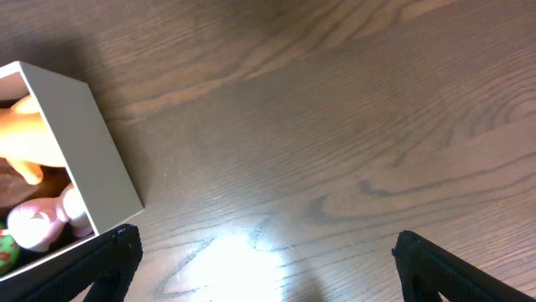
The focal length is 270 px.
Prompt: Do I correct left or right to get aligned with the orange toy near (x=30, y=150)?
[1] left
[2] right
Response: 1

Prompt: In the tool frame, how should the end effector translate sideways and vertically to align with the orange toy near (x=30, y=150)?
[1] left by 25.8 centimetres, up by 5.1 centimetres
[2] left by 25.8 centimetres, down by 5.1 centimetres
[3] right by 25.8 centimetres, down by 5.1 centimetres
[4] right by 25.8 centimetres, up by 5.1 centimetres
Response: 2

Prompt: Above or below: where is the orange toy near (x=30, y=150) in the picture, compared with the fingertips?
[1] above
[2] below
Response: 1

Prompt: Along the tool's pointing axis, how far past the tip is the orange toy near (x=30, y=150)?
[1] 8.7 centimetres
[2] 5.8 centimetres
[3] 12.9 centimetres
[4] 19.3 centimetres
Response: 4

